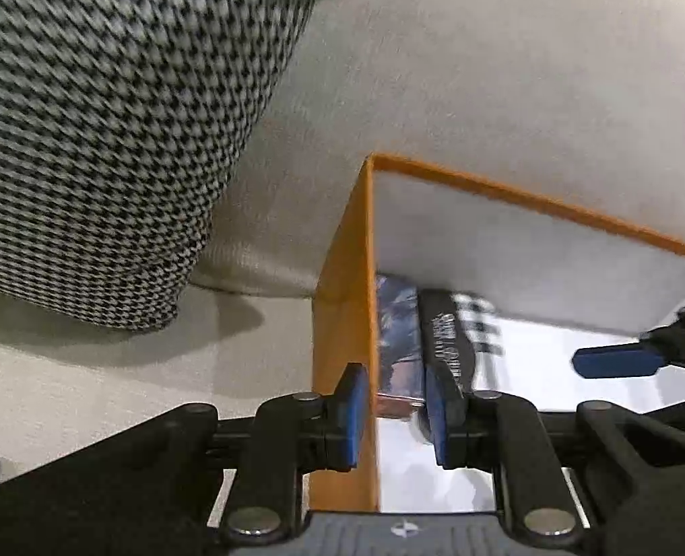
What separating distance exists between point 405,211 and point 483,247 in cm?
5.9

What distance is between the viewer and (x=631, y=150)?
0.275m

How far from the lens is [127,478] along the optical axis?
0.068m

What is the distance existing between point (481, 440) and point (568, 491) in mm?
34

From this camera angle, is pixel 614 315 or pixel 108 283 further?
pixel 614 315

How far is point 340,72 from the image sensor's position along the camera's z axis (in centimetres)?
24.4

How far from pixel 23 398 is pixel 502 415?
24.6cm

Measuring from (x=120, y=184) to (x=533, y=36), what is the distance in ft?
0.720

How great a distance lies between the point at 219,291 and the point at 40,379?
128 millimetres

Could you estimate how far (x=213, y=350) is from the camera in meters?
0.285

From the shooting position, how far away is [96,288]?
0.745 ft

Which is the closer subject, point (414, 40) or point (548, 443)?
point (548, 443)

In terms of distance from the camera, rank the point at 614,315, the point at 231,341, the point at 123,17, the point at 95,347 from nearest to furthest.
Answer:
the point at 123,17 → the point at 95,347 → the point at 231,341 → the point at 614,315

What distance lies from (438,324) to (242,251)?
0.429ft

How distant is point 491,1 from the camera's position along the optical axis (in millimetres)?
226

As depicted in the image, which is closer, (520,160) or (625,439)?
(625,439)

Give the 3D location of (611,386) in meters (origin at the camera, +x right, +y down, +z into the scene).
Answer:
(0.202, 0.086, 0.337)

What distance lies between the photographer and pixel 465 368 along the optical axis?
0.296 m

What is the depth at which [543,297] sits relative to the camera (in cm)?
33.5

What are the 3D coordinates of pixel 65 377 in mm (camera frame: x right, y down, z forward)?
(-152, 55, 240)

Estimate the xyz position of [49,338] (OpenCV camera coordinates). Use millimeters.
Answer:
(-167, 36, 249)

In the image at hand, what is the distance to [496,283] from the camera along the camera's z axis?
0.325 meters

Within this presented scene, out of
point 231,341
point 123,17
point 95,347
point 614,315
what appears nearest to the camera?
point 123,17
